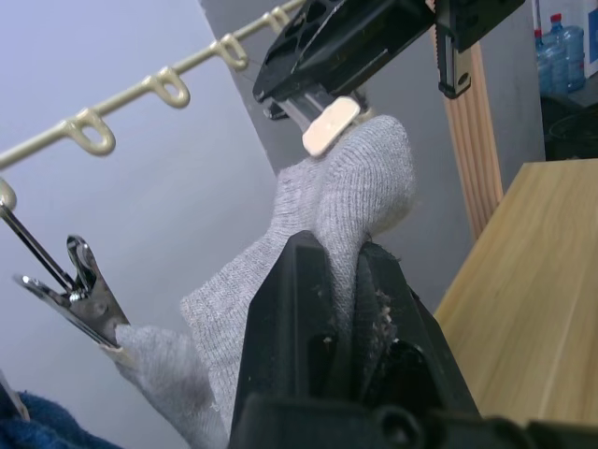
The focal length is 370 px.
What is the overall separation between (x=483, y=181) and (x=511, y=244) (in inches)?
4.10

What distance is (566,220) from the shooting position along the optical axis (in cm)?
34.2

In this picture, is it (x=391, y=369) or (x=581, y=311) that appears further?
(x=581, y=311)

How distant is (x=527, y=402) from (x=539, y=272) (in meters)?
0.12

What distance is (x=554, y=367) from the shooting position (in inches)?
9.06

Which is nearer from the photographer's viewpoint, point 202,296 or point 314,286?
point 314,286

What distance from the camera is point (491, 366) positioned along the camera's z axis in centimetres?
24.0

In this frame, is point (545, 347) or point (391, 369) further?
point (545, 347)

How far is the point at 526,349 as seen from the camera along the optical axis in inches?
9.59

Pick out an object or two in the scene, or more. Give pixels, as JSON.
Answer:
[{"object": "clip", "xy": [330, 123]}]

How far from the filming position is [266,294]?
73 mm

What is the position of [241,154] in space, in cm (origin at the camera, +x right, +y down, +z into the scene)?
(-13.8, -16.6, 92.2)

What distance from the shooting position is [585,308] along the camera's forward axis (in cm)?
25.8

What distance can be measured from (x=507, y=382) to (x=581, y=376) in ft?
0.14

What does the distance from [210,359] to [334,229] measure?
2.03 inches

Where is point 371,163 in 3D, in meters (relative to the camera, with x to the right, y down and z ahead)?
(0.018, -0.015, 0.093)

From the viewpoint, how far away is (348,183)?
0.09 metres

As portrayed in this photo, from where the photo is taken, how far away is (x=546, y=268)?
0.973 feet
